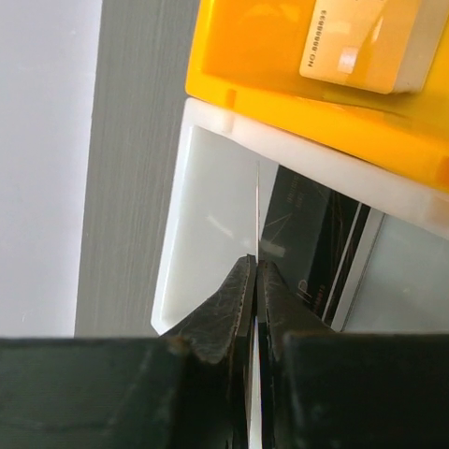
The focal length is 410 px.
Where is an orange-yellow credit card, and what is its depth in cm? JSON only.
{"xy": [372, 41], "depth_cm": 16.4}
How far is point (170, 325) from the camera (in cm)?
20.4
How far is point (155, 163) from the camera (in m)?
0.369
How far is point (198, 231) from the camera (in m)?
0.197
